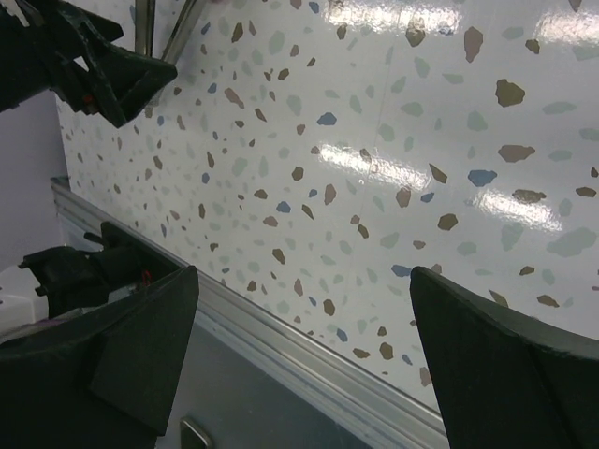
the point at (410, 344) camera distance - 13.2 in
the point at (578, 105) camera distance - 8.5 in
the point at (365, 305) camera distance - 13.9 in
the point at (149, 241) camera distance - 22.2 in
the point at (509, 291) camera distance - 10.6 in
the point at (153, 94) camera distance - 13.8 in
